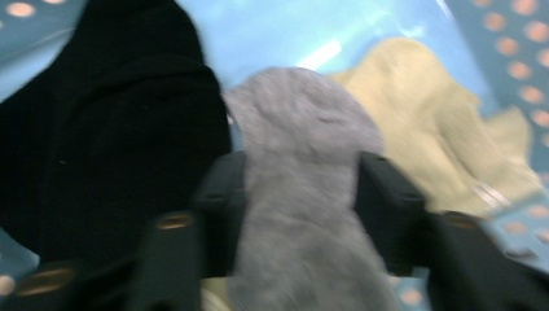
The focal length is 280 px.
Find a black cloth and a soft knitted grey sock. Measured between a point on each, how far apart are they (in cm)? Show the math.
Black cloth: pixel (115, 138), depth ~ 13.0 cm
Soft knitted grey sock: pixel (310, 266), depth ~ 11.6 cm
Offset in the image plane ~ 10.4 cm
Depth offset = 13.0 - 11.6 = 1.4 cm
Total distance = sqrt(offset in the image plane**2 + depth offset**2) = sqrt(10.4**2 + 1.4**2) = 10.5 cm
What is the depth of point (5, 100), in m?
0.12
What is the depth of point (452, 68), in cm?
17.0
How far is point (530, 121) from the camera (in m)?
0.16
